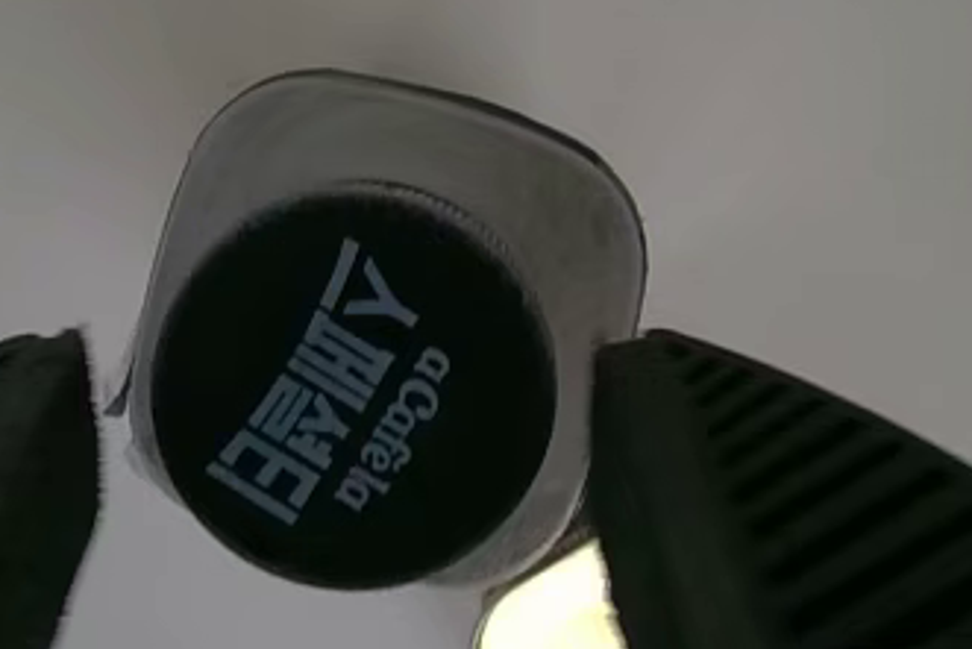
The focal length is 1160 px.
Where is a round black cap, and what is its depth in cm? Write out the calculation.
Location: (350, 365)
Edges: (201, 517), (504, 265)
Apparent size = sqrt((504 - 201)^2 + (517 - 265)^2) = 394 px
Actual size: about 3.8 cm
Distance = focal length * actual size / apparent size = 1160 * 3.8 / 394 = 11.2 cm
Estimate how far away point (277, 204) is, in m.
0.110
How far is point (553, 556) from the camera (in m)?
0.231
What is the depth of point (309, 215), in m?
0.109
